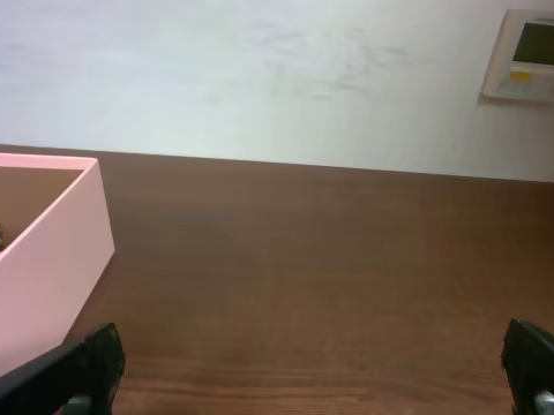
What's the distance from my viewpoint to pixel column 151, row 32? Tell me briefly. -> About 53.4 cm from the camera.
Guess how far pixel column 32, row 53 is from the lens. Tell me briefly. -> Depth: 54.9 cm.
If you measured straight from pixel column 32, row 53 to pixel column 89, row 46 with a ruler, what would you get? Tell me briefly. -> Roughly 8.0 cm.
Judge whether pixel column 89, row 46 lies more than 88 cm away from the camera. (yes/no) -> No
